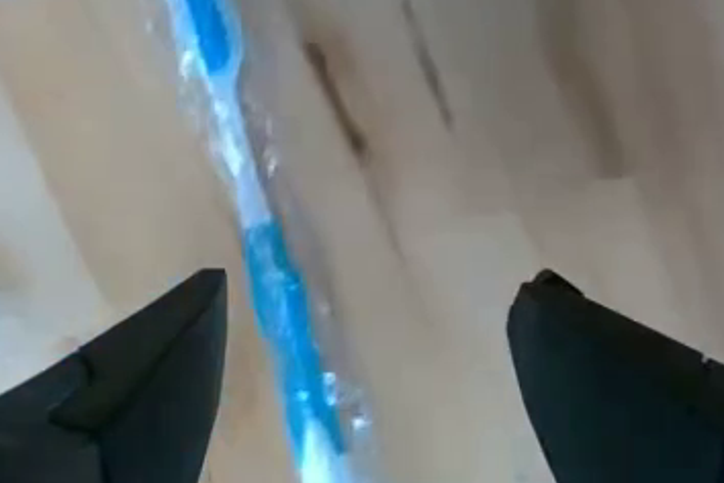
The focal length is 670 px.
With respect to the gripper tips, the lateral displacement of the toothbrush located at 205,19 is three centimetres to the left.
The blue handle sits five centimetres from the gripper's fingertips.
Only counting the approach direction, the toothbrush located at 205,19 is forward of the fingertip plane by five centimetres.
